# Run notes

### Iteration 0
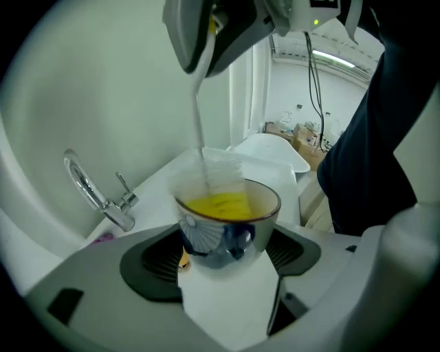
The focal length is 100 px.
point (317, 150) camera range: 1.456 m.
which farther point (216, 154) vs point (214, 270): Point (216, 154).
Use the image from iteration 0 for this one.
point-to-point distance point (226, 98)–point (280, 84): 2.807 m.
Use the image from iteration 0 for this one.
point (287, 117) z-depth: 2.763 m.

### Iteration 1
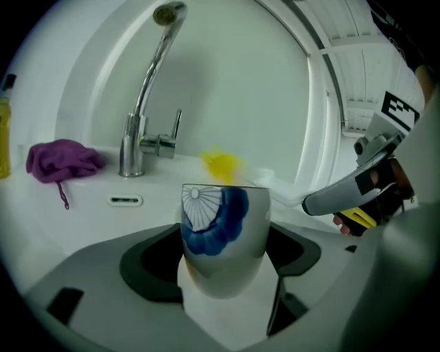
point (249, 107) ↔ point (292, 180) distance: 0.925 m.
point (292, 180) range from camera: 1.009 m.
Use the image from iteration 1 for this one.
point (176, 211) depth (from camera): 0.169 m.
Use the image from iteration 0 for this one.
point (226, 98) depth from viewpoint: 0.997 m.
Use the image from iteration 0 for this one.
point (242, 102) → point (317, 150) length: 1.587 m.
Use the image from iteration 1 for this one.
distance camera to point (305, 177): 0.973 m.
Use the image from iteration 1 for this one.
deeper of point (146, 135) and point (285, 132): Point (285, 132).
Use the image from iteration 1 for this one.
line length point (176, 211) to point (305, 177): 1.288 m.
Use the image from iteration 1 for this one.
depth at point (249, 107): 0.483 m.
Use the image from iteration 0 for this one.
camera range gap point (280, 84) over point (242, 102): 1.217 m.
